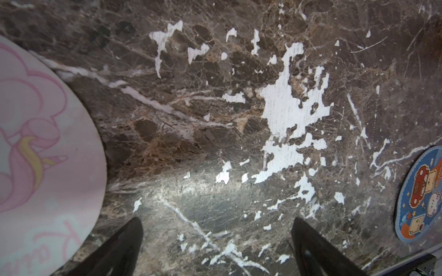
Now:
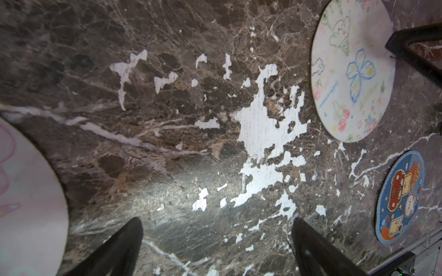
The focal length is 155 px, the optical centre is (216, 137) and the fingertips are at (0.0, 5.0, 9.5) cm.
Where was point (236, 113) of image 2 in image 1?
[261, 90]
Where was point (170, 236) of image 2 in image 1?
[194, 205]
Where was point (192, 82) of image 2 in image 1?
[222, 56]
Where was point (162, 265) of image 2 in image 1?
[185, 232]
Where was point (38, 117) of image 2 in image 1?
[86, 78]
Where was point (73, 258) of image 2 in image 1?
[108, 214]
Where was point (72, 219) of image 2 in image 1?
[110, 176]
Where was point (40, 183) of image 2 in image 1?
[84, 139]
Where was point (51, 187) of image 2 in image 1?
[94, 144]
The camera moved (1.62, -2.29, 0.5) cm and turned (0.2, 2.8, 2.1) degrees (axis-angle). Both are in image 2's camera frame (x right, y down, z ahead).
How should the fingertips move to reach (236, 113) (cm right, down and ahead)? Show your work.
In image 1: (261, 90)
Lens distortion: small
With the camera's turn undone = (261, 90) rotated by (-0.2, -2.8, -2.1) degrees = (251, 90)
Parallax in y = 90 - 113 = -23 px
Pixels from centre = 90 - 137 = -47 px
Depth = (focal length * move down - pixels from centre * move ahead) / parallax = (155 * (-2.29) - (-47) * 0.5) / (-23) = (-354.95 - (-23.5)) / (-23) = -331.45 / (-23) = 14.4 cm
Right of the camera = (x - centre x) * depth / focal length = (236 - 216) * 14.4 / 155 = 1.9 cm
Down from the camera = (y - centre y) * depth / focal length = (113 - 137) * 14.4 / 155 = -2.2 cm
Offset = (right, down, depth) - fingertips = (1.9, -2.2, 14.4) - (0.0, 5.0, 9.5) = (1.9, -7.2, 4.9) cm
If I closed now, would that point be between the fingertips? no
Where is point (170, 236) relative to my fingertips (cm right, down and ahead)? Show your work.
In image 1: (194, 205)
Lens distortion: small
With the camera's turn undone = (194, 205) rotated by (-0.2, -2.8, -2.1) degrees = (189, 207)
Parallax in y = 207 - 236 = -29 px
Pixels from centre = 207 - 137 = 70 px
Depth = (focal length * move down - pixels from centre * move ahead) / parallax = (155 * (-2.29) - 70 * 0.5) / (-29) = (-354.95 - 35) / (-29) = -389.95 / (-29) = 13.4 cm
Right of the camera: about -4.0 cm
Down from the camera: about 8.0 cm
Offset = (right, down, depth) - fingertips = (-4.0, 8.0, 13.4) - (0.0, 5.0, 9.5) = (-4.0, 3.0, 3.9) cm
If I closed now, would that point be between the fingertips? no
